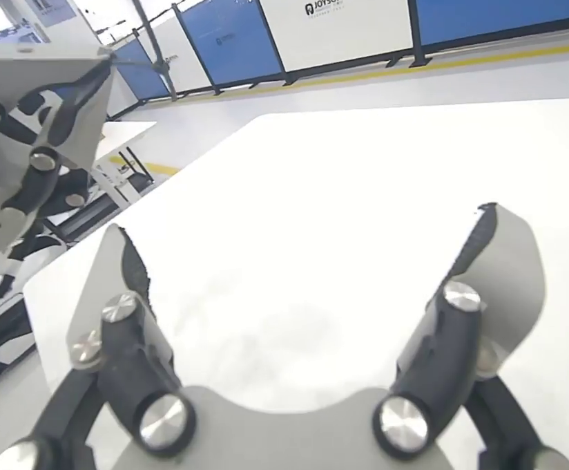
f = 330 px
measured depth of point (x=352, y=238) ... 322 mm
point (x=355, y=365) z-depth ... 230 mm
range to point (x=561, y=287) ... 212 mm
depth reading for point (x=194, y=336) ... 307 mm
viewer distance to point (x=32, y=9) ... 3982 mm
